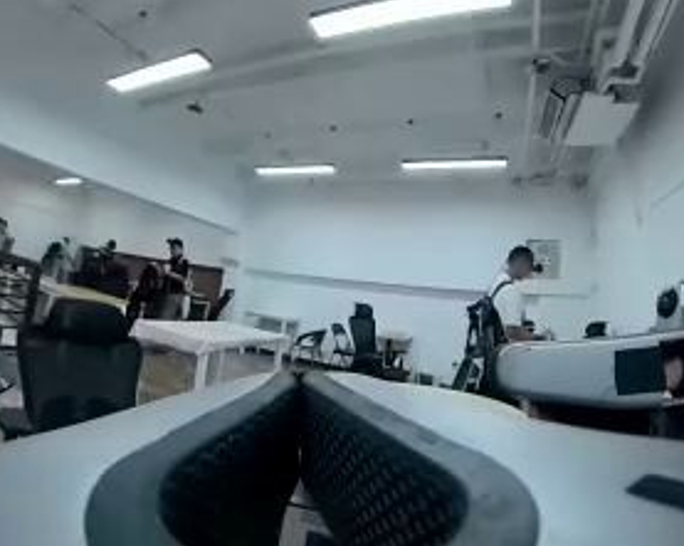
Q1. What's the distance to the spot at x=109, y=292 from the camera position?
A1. 4.85 meters.

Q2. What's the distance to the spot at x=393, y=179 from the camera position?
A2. 6.31 meters.

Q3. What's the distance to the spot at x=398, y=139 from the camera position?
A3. 5.30 meters.

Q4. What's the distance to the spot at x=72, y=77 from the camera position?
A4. 3.49 meters.

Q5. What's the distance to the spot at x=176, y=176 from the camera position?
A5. 5.54 meters.

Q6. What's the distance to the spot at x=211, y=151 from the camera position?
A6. 6.11 meters.

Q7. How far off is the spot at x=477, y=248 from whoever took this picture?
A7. 5.88 meters.

